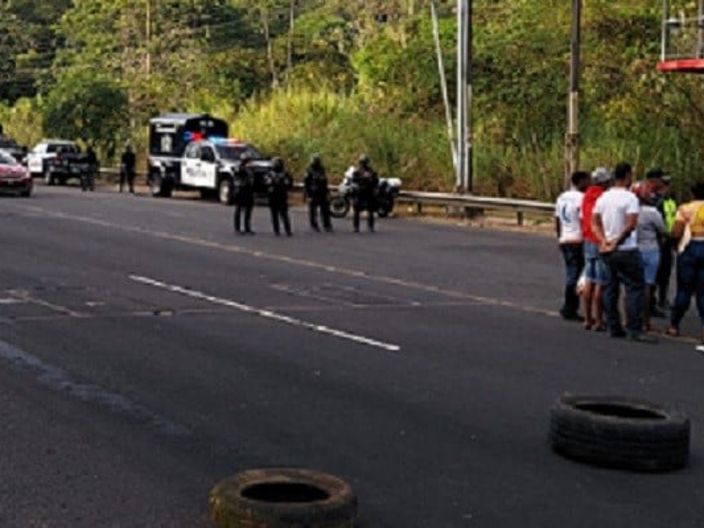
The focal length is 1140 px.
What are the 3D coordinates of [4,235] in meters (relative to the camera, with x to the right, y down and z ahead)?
(-6.57, -0.54, 21.60)

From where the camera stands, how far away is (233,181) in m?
33.8

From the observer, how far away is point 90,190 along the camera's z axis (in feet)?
133

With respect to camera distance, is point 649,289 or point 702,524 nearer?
point 702,524

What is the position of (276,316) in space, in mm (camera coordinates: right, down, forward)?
(-845, 586, 12801)

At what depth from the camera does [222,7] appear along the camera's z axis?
249 ft

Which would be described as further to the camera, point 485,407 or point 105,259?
point 105,259

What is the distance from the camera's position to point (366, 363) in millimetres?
10273

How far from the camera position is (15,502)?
6.22m

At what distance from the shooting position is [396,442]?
7.62 meters

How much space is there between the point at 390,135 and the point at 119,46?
1604 inches

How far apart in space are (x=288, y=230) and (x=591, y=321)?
36.4ft

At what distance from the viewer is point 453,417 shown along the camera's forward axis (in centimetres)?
833

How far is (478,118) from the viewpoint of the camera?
34.7 meters

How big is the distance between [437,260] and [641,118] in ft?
42.5

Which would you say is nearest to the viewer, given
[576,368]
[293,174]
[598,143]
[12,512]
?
[12,512]

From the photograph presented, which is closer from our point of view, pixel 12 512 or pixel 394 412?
pixel 12 512

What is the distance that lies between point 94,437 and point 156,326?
4.39m

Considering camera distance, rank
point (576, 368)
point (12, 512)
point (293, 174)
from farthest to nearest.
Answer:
point (293, 174), point (576, 368), point (12, 512)

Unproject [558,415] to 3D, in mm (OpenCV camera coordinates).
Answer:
(1361, 999, 7520)

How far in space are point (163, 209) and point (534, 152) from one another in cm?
1035

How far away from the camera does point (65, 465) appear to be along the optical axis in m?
6.93

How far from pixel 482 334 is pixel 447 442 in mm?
4430
